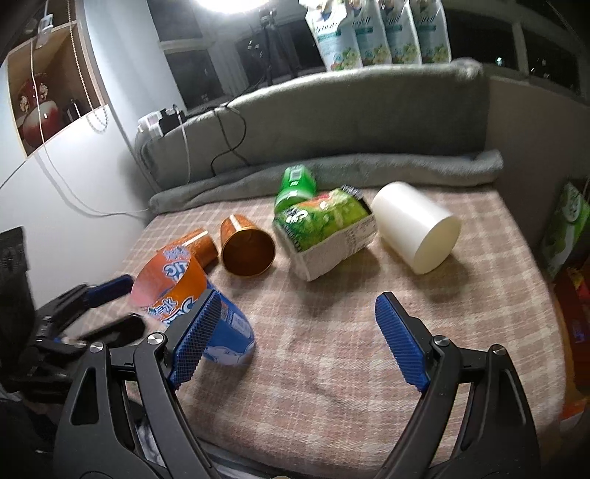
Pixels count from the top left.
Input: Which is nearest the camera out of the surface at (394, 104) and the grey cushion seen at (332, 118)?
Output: The surface at (394, 104).
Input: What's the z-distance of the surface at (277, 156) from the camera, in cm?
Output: 44.0 cm.
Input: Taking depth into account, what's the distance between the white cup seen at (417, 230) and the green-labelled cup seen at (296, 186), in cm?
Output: 18.7 cm.
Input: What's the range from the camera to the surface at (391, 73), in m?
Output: 0.274 m.
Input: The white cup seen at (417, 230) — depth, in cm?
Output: 19.5 cm.
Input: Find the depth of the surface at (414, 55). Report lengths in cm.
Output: 31.0 cm.
